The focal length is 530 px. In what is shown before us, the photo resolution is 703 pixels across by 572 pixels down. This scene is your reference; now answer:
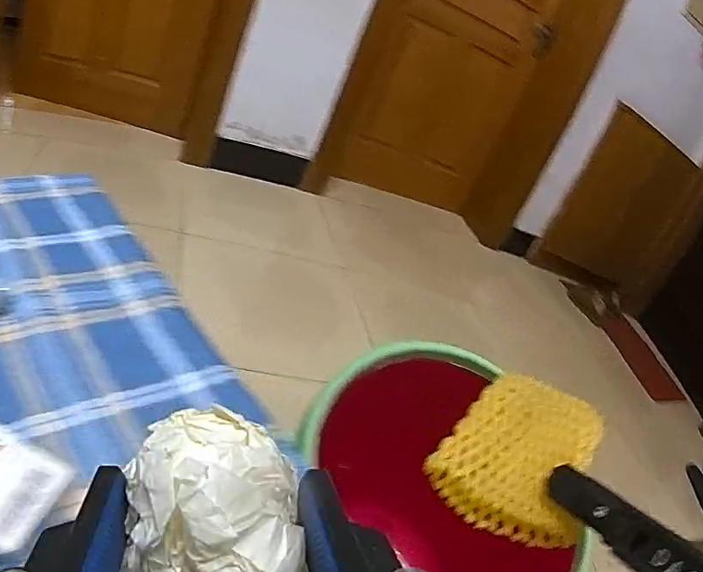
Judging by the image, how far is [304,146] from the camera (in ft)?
6.192

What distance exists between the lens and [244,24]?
156.0 cm

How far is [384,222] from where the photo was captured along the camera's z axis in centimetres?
206.0

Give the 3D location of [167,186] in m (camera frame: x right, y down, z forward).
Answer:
(-0.572, -0.326, 1.604)

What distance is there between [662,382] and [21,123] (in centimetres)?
291.8

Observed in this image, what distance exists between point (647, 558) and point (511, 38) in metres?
2.289

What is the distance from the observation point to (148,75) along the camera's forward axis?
5.922ft

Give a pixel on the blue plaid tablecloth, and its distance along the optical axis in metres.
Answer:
[19,259], 0.299 metres

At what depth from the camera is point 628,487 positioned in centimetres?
142.3

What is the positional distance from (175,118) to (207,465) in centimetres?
201.4

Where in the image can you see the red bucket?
(390, 465)

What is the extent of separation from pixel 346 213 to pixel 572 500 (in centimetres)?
179.2

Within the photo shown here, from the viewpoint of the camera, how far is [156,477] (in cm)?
9.6

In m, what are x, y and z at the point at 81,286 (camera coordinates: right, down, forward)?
(-0.169, -0.003, 0.304)

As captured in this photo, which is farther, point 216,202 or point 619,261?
point 619,261

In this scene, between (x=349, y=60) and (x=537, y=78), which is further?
(x=537, y=78)

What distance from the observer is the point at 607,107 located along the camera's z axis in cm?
204.9

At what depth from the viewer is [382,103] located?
6.821 ft

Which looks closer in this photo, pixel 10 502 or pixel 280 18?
pixel 10 502
